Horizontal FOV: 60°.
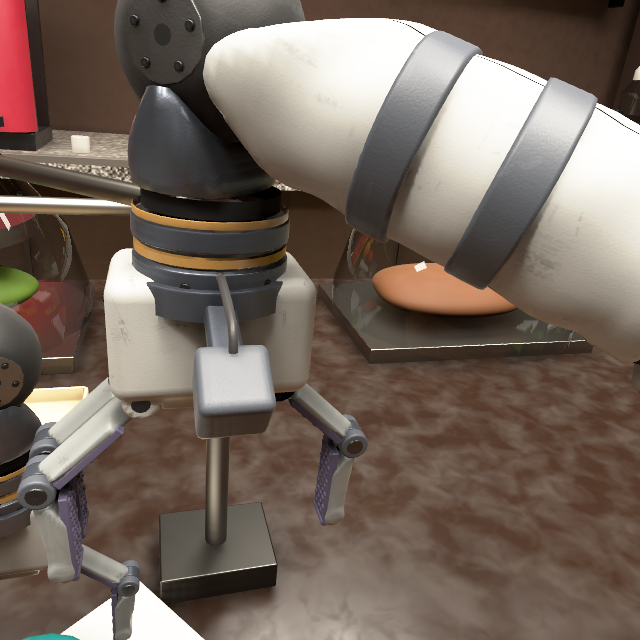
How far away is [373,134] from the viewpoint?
160mm

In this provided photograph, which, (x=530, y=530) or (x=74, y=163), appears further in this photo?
(x=74, y=163)

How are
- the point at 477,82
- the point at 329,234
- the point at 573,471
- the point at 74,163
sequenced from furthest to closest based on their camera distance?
1. the point at 329,234
2. the point at 74,163
3. the point at 573,471
4. the point at 477,82

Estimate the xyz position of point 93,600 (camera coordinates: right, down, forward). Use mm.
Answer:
(-211, 262, 513)

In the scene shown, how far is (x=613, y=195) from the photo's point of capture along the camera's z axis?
0.15 meters

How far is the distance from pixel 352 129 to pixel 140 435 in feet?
2.22

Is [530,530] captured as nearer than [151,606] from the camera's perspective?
No

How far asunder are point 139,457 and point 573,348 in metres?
0.87

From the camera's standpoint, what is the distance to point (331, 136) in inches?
6.50

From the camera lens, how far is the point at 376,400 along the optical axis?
2.935ft

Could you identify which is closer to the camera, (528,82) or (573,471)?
(528,82)

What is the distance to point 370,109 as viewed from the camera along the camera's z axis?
0.16m

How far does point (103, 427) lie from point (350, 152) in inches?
5.98

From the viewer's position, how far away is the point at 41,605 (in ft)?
1.65

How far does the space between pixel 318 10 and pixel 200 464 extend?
10.965 feet

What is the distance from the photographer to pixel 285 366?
23.4 cm

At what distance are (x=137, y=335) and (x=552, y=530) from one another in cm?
61.3

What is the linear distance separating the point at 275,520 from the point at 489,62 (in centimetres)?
56.5

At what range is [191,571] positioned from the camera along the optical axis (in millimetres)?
517

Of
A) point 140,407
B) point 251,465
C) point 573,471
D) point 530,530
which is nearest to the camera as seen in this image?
point 140,407

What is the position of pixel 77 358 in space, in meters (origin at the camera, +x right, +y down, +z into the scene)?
(-0.403, 0.064, 0.915)

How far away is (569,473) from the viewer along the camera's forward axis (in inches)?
29.94

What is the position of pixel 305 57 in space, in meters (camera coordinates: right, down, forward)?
(-0.004, -0.078, 0.164)
